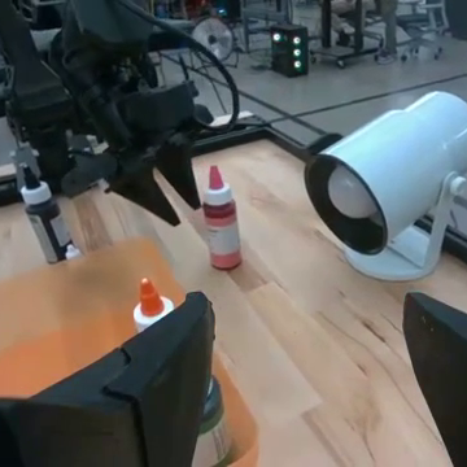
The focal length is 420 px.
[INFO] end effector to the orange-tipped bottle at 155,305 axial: 11.5 cm
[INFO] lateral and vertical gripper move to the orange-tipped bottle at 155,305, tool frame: 7.6 cm left / 6.5 cm down
